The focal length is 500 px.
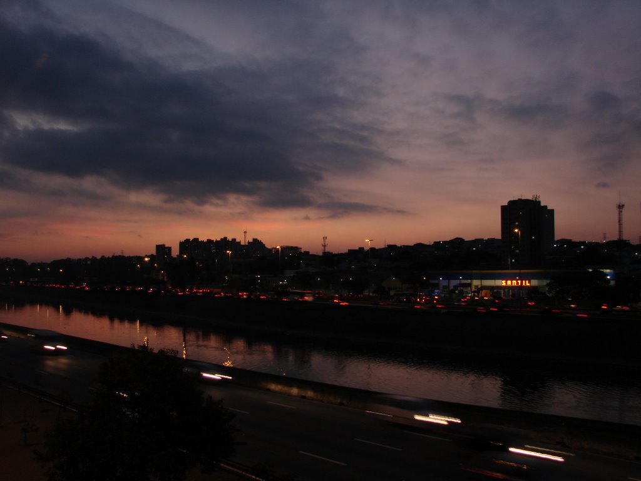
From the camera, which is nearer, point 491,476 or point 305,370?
point 491,476

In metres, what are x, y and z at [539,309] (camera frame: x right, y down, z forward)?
(22.37, 7.07, 51.38)

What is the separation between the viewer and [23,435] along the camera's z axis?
50.5 ft

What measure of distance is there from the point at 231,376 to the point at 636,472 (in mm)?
16989

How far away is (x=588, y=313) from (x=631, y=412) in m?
22.6

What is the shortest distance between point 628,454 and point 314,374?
22.5 meters

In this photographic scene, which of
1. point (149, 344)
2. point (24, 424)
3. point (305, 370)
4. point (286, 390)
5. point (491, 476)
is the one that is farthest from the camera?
point (149, 344)

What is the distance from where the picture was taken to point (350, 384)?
102 ft

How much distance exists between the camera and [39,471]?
12.4 meters

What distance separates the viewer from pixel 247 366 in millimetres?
37281

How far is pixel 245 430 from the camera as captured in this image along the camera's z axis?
1542 centimetres

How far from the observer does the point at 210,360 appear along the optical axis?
39875 mm

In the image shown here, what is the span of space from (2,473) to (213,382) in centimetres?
1151

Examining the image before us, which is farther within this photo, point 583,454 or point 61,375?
point 61,375

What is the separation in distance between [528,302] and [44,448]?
5947cm

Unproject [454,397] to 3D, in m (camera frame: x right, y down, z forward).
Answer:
(7.49, 8.79, 28.16)

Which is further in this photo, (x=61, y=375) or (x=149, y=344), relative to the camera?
(x=149, y=344)

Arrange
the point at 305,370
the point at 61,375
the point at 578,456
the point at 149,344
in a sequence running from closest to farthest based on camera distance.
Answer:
1. the point at 578,456
2. the point at 61,375
3. the point at 305,370
4. the point at 149,344

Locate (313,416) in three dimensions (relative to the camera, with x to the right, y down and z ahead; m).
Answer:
(-0.23, 6.07, 17.31)

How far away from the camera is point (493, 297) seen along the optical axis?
233 ft

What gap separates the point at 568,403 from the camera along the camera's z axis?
27766 mm

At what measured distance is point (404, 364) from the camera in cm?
3894

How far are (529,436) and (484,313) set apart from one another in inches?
1319
